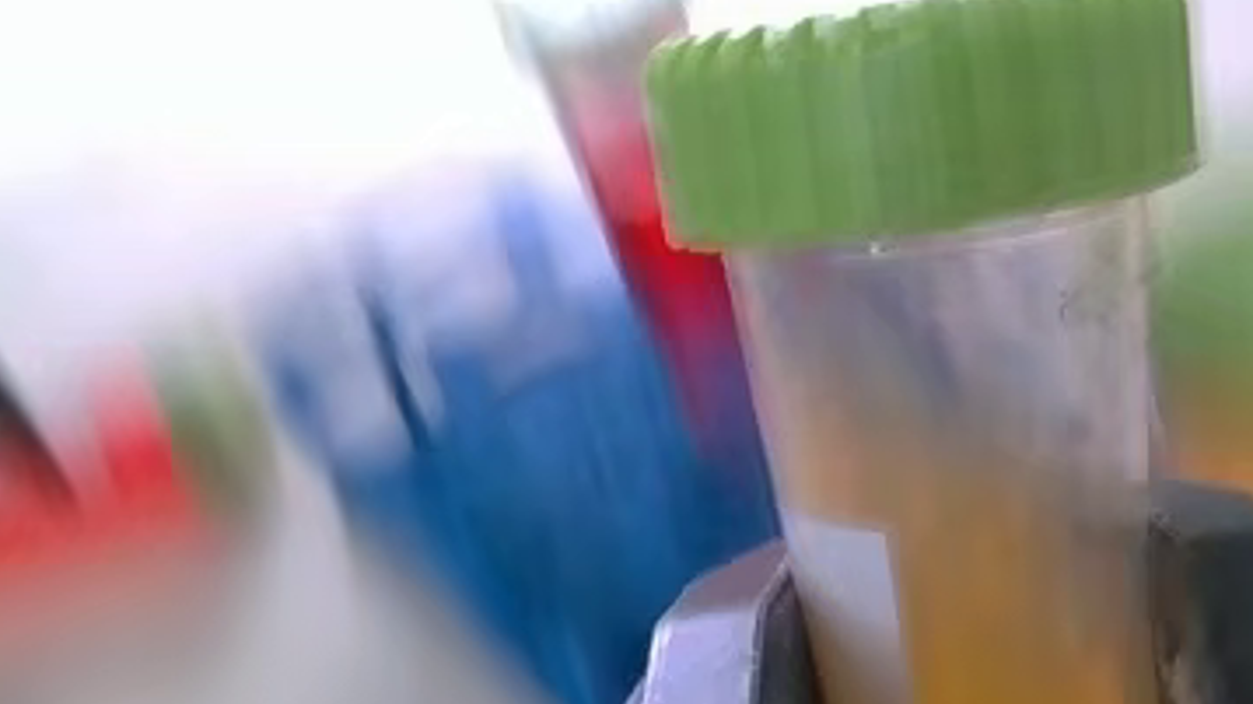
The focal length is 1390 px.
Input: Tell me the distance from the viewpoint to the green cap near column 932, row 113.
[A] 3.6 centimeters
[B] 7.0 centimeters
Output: B
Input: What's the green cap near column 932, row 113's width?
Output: 1.1 centimeters
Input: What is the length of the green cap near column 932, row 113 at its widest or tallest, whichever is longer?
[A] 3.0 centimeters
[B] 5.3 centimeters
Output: A
